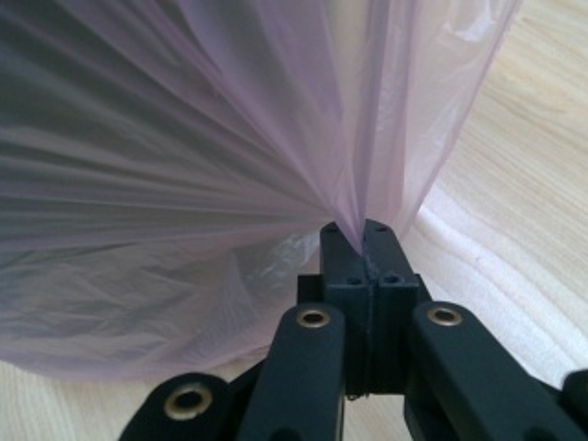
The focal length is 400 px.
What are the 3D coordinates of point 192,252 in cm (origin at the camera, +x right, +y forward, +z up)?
(-4.5, 18.0, -1.4)

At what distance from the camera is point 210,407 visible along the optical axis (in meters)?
0.055

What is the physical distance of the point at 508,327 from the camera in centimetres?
16.6

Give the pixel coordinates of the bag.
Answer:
[204, 138]

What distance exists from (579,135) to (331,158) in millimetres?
178

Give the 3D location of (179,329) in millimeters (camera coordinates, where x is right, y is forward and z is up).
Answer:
(-51, 180, -48)

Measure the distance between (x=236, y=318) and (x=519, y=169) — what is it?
0.550 feet

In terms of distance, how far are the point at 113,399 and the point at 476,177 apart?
206 mm

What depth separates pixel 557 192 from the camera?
0.199m

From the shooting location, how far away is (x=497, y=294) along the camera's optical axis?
0.174 m

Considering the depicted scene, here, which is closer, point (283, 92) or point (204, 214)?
point (283, 92)

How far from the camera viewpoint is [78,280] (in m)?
0.180

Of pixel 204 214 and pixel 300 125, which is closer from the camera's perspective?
pixel 300 125

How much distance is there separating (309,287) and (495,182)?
0.161m

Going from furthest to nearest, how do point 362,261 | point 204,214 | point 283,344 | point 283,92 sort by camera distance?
point 204,214, point 283,92, point 362,261, point 283,344

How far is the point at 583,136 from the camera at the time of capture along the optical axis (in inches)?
8.55

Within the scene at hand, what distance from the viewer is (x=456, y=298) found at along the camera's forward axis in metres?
0.176

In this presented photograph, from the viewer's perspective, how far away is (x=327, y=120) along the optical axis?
0.403 feet
